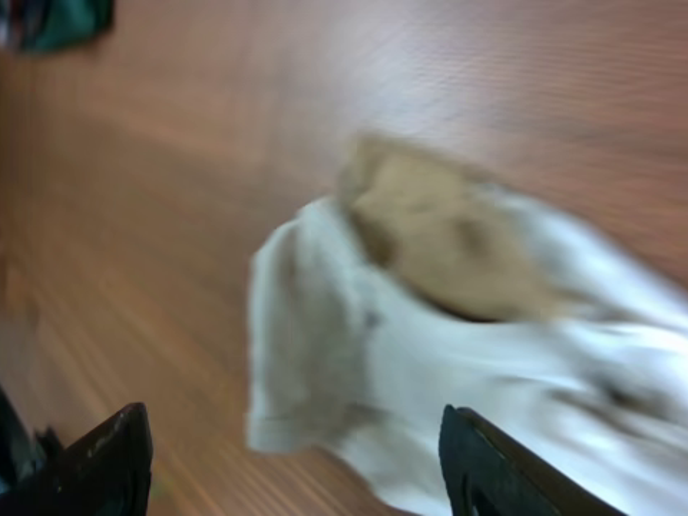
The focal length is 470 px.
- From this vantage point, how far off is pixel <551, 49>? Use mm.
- 170 mm
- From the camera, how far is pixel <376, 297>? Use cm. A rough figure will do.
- 22 cm
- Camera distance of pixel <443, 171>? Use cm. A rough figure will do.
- 20 cm
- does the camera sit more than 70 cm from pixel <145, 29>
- No
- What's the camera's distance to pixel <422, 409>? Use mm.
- 212 mm
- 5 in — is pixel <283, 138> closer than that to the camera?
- No
